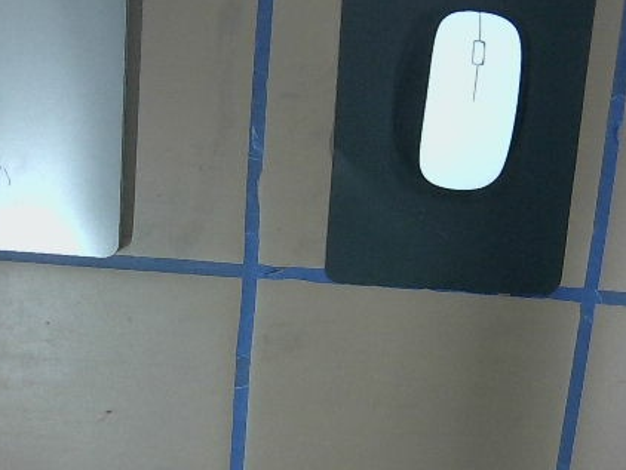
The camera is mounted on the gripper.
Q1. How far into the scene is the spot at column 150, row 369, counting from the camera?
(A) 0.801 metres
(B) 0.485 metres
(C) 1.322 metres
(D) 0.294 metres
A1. B

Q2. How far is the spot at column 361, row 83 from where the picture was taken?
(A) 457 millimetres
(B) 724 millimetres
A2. A

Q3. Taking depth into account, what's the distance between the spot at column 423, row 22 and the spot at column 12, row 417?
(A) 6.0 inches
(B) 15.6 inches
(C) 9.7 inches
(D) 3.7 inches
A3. B

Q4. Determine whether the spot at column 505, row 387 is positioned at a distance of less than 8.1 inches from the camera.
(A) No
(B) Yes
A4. A

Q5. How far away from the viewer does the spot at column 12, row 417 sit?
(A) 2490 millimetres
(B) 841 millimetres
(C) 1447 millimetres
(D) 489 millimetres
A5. D

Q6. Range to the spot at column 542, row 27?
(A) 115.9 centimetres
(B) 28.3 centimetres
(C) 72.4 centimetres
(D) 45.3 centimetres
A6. D

